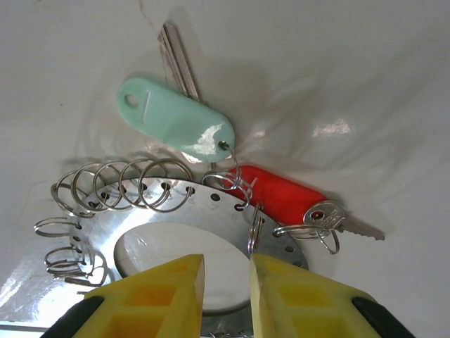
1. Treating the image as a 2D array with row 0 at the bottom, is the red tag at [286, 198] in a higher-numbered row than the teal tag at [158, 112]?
no
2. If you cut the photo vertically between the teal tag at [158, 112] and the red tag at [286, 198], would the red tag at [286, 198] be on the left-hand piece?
no
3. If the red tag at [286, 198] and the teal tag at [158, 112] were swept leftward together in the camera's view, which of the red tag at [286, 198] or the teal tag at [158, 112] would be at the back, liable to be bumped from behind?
the red tag
